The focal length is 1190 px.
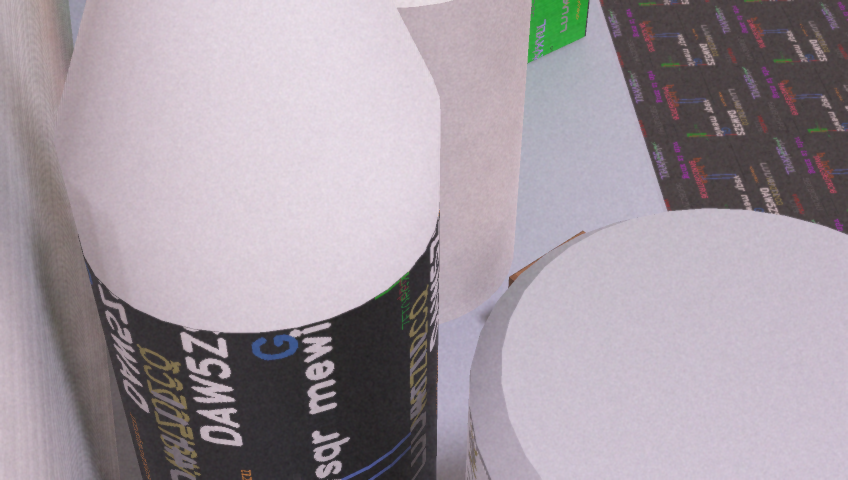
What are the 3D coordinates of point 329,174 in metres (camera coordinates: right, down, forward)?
(-0.012, -0.008, 0.153)

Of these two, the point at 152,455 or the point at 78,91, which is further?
the point at 152,455

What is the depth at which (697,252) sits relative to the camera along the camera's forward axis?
17.0 cm

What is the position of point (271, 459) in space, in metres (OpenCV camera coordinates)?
(-0.023, 0.034, 0.184)

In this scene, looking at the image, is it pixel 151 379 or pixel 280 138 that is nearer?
pixel 280 138

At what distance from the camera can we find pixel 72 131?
6.28 inches

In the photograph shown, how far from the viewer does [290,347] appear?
0.168m

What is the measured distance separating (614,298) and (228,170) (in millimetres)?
55

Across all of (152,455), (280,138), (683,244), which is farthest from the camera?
(152,455)

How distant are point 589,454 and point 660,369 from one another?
0.68 inches

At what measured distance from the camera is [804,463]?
0.469 feet

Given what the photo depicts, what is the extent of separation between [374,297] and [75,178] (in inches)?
1.73

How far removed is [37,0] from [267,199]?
169mm

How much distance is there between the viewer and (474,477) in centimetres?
15.5

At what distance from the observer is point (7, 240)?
16.7 centimetres

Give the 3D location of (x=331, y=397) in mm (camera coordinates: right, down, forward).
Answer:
(-14, 23, 178)

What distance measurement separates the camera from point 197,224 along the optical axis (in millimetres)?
152

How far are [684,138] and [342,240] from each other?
5.771 feet

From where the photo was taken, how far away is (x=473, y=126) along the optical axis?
10.69 inches

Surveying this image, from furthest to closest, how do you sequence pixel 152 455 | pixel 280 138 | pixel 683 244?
pixel 152 455
pixel 683 244
pixel 280 138

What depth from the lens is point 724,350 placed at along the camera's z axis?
156 mm

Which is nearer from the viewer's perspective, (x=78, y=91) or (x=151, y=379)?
(x=78, y=91)
